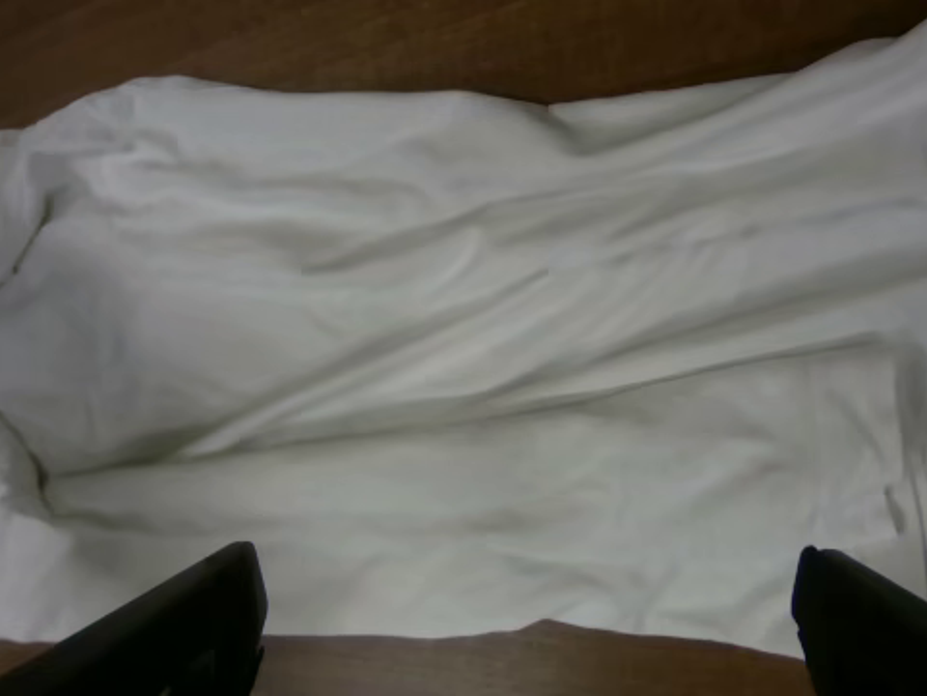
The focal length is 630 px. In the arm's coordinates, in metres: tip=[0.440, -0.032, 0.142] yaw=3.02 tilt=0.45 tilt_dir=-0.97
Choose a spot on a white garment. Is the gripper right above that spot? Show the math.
White garment: at (530, 356)
Spot straight below the gripper: (666, 401)
Error right in the image ≈ -0.055 m
Error up in the image ≈ 0.015 m
Image right, in the arm's axes = (cos(yaw), sin(yaw)) = (cos(3.02), sin(3.02)) = (-0.993, 0.121)
Image up, in the arm's axes = (-sin(yaw), cos(yaw)) = (-0.121, -0.993)
Move = error right * image right + error up * image up = -0.055 * (-0.993, 0.121) + 0.015 * (-0.121, -0.993) = (0.053, -0.022) m
Target = tip + move = (0.440, -0.032) + (0.053, -0.022) = (0.493, -0.054) m
Distance to move = sqrt(0.053^2 + (-0.022)^2) = 0.057 m
Lined up (within 0.02 m)? 0.057 >= 0.02, so no
